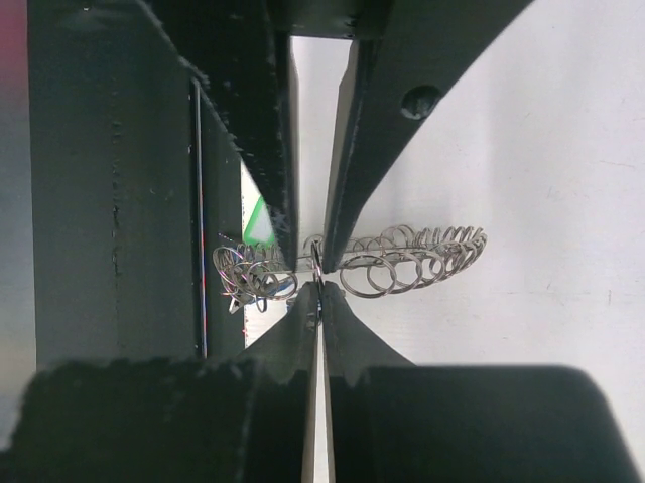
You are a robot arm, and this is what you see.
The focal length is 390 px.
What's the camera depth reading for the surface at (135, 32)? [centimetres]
29.5 centimeters

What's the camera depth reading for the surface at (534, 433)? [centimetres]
3.0 centimeters

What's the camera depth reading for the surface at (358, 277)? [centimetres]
28.8 centimeters

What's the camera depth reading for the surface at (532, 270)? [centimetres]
28.1 centimeters

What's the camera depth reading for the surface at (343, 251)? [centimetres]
13.3 centimeters

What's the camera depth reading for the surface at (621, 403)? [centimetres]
27.9 centimeters

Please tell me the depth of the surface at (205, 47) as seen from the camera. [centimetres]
6.7 centimeters

